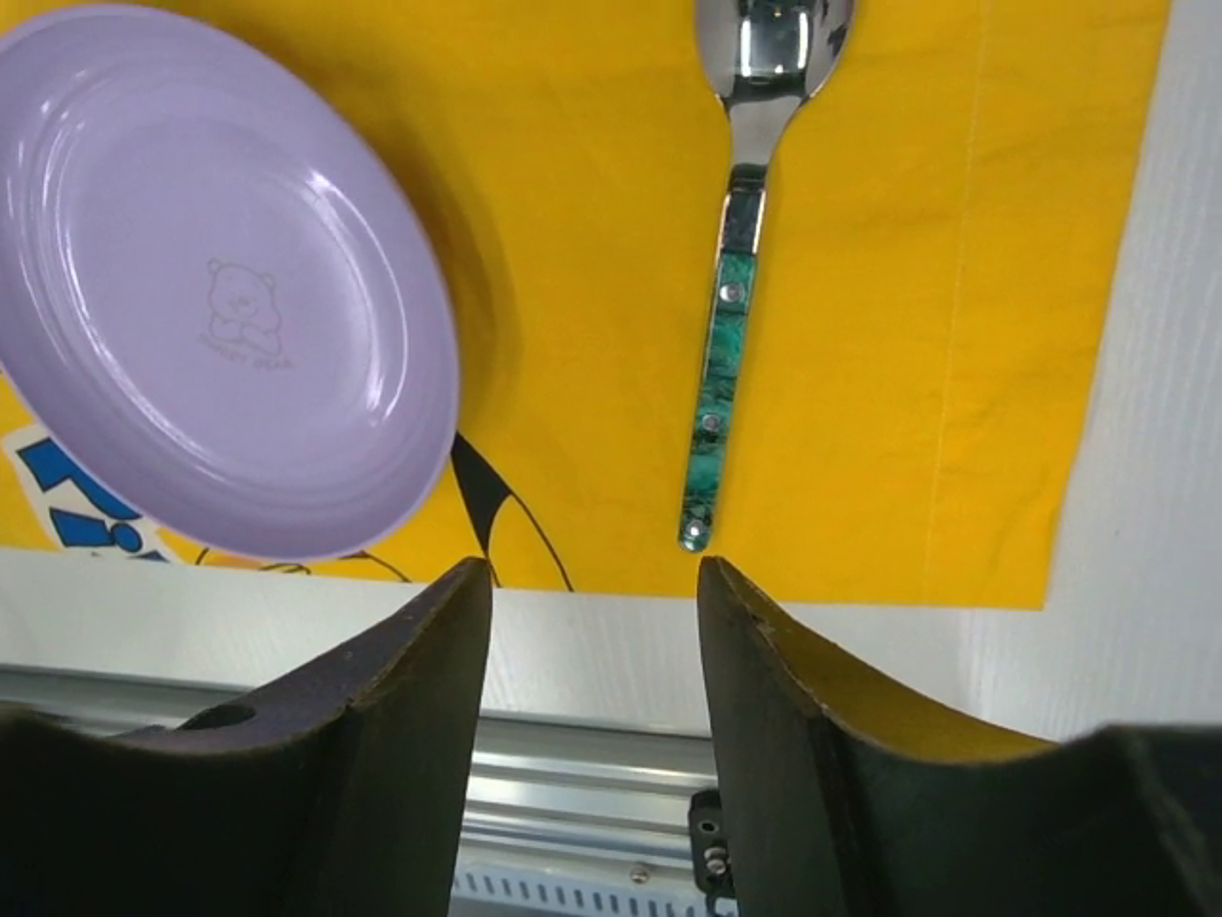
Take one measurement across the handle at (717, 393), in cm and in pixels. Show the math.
True size: about 13.7 cm
Edges: (696, 551), (749, 167)
Size in pixels = sqrt((749 - 696)^2 + (551 - 167)^2) = 388 px
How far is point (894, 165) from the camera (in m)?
0.212
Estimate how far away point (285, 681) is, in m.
0.086
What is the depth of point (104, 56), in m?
0.232
